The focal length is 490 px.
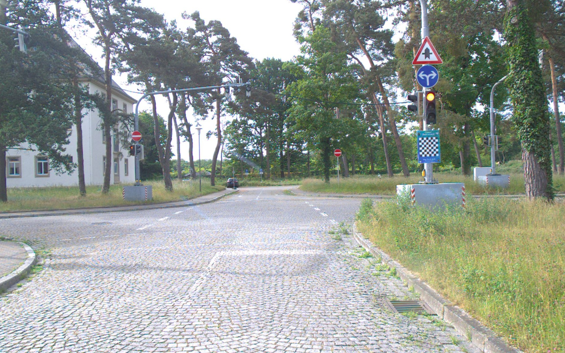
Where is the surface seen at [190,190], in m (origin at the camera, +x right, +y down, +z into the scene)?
(-7.26, 1.06, 38.82)

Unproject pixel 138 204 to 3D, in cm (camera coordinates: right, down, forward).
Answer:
(-840, 158, 2888)

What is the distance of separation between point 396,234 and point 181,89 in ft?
83.3

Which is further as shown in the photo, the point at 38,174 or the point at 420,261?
the point at 38,174

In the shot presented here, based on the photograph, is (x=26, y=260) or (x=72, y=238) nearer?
(x=26, y=260)

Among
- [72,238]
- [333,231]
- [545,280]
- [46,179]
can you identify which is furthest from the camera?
[46,179]

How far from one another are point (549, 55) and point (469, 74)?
819 inches

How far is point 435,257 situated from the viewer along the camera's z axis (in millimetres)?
7689

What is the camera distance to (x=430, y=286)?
662 cm

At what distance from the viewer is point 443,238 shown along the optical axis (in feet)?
28.4

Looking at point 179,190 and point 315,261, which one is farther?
point 179,190

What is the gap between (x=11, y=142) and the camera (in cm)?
2449

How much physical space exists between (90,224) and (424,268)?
46.2 feet

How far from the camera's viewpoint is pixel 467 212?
37.2 ft

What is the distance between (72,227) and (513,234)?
46.8ft

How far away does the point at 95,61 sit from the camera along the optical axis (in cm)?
3218

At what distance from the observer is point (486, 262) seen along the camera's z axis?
6229mm

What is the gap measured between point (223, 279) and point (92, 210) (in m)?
21.1

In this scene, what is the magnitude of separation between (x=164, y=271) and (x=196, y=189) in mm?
34289

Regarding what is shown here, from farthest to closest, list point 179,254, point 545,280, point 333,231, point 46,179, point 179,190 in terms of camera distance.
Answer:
point 46,179
point 179,190
point 333,231
point 179,254
point 545,280

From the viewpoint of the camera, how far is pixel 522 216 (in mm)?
11661

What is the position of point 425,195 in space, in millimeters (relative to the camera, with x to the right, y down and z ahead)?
(3709, 460, 12785)

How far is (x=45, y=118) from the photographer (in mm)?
26661
